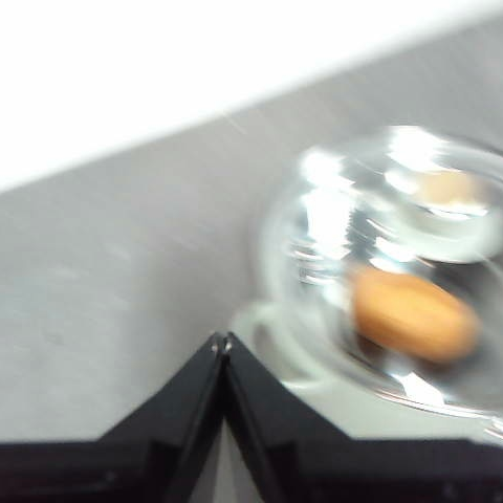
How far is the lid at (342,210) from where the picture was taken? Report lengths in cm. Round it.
40 centimetres
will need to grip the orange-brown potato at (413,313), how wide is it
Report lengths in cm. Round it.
6 centimetres
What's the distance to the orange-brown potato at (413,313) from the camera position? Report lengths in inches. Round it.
14 inches
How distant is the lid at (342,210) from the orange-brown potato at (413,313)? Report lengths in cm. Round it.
10 centimetres
